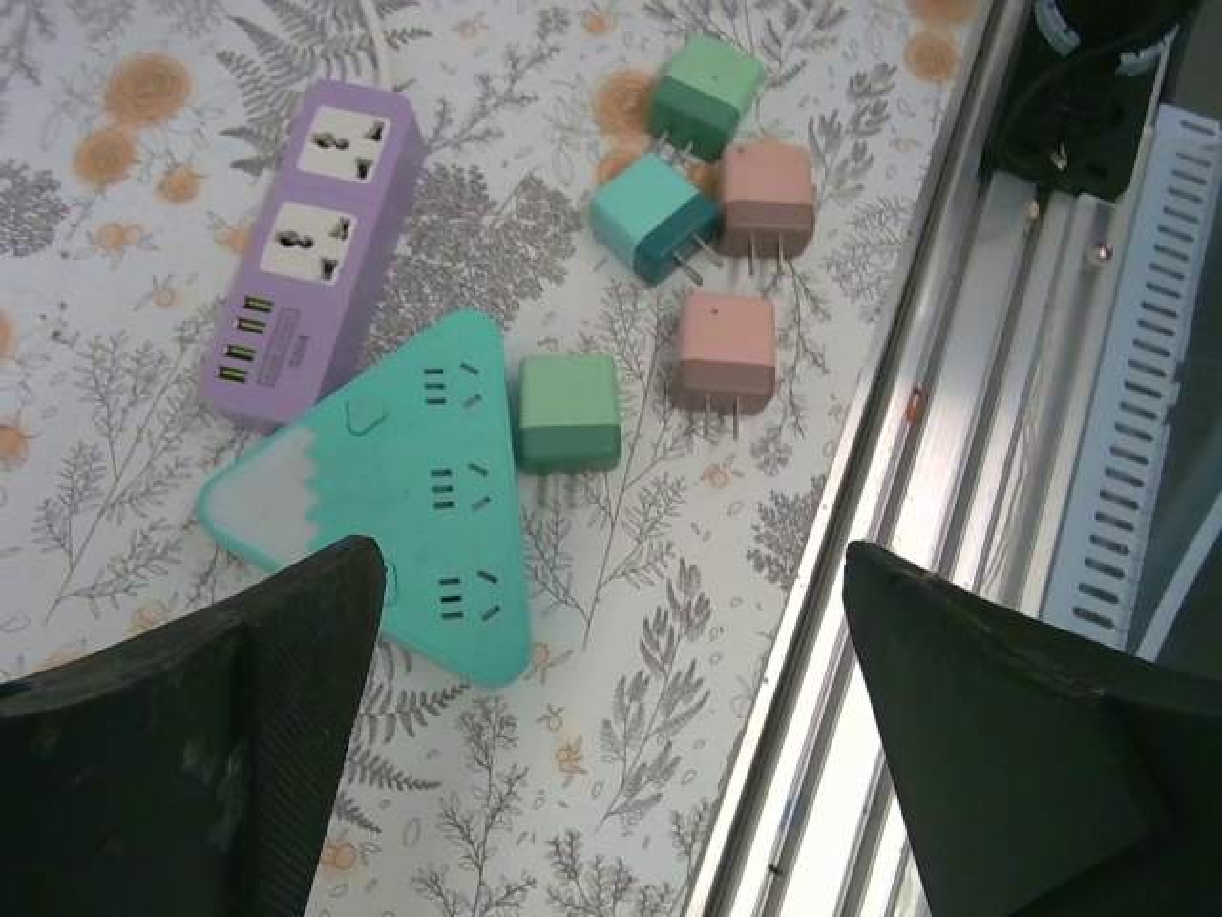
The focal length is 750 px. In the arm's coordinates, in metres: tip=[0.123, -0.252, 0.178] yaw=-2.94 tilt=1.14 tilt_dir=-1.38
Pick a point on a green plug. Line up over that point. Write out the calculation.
Green plug: pixel (571, 411)
Where the gripper would land: (601, 612)
Gap right in the picture ≈ -0.014 m
Gap up in the picture ≈ 0.078 m
Picture right, in the arm's axes = (cos(yaw), sin(yaw)) = (cos(-2.94), sin(-2.94)) = (-0.980, -0.200)
Picture up, in the arm's axes = (-sin(yaw), cos(yaw)) = (0.200, -0.980)
Move = gap right · picture right + gap up · picture up = -0.014 · (-0.980, -0.200) + 0.078 · (0.200, -0.980) = (0.029, -0.074) m
Target = tip + move = (0.123, -0.252) + (0.029, -0.074) = (0.152, -0.326) m
Distance to move = √(0.029² + (-0.074)²) = 0.079 m
Lined up before moving (within 0.02 m)? 0.079 ≥ 0.02, so no
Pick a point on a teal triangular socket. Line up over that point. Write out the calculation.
Teal triangular socket: pixel (392, 497)
Where the gripper would land: (601, 612)
Gap right in the picture ≈ -0.080 m
Gap up in the picture ≈ 0.039 m
Picture right, in the arm's axes = (cos(yaw), sin(yaw)) = (cos(-2.94), sin(-2.94)) = (-0.980, -0.200)
Picture up, in the arm's axes = (-sin(yaw), cos(yaw)) = (0.200, -0.980)
Move = gap right · picture right + gap up · picture up = -0.080 · (-0.980, -0.200) + 0.039 · (0.200, -0.980) = (0.086, -0.022) m
Target = tip + move = (0.123, -0.252) + (0.086, -0.022) = (0.209, -0.274) m
Distance to move = √(0.086² + (-0.022)²) = 0.089 m
Lined up before moving (within 0.02 m)? 0.089 ≥ 0.02, so no
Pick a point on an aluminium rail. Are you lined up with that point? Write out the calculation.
Aluminium rail: pixel (993, 383)
Where the gripper would land: (601, 612)
Gap right in the picture ≈ 0.181 m
Gap up in the picture ≈ 0.106 m
Picture right, in the arm's axes = (cos(yaw), sin(yaw)) = (cos(-2.94), sin(-2.94)) = (-0.980, -0.200)
Picture up, in the arm's axes = (-sin(yaw), cos(yaw)) = (0.200, -0.980)
Move = gap right · picture right + gap up · picture up = 0.181 · (-0.980, -0.200) + 0.106 · (0.200, -0.980) = (-0.156, -0.140) m
Target = tip + move = (0.123, -0.252) + (-0.156, -0.140) = (-0.033, -0.392) m
Distance to move = √((-0.156)² + (-0.140)²) = 0.210 m
Lined up (within 0.02 m)? 0.210 ≥ 0.02, so no
